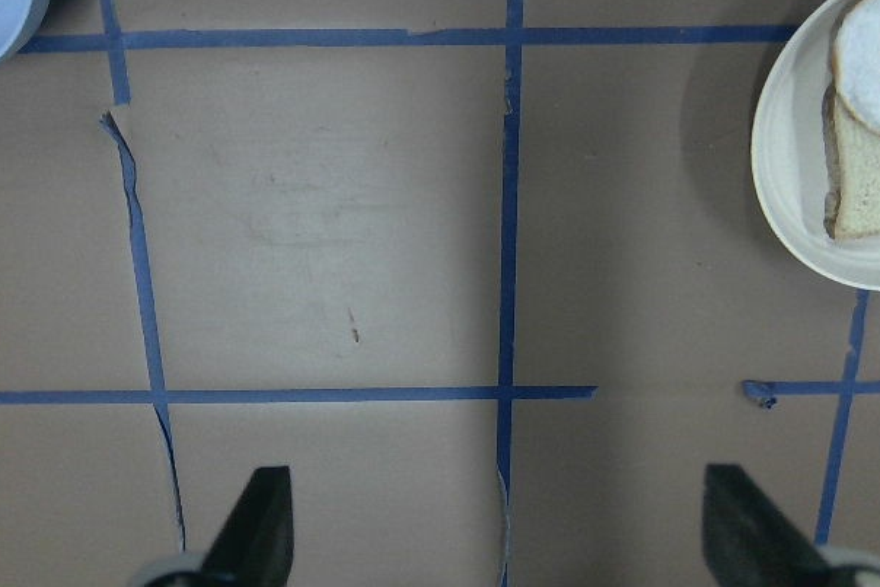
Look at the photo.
Scanning the photo from its left edge to its right, does the centre come before or after the egg at <867, 44>?
before
If pixels are streamed from the bottom row upward, does the egg at <867, 44> arrive before the bread at <864, 158>?
no
To get the plate at <790, 171> out of the picture by the shortest sideways route, do I slide it right or left?
right
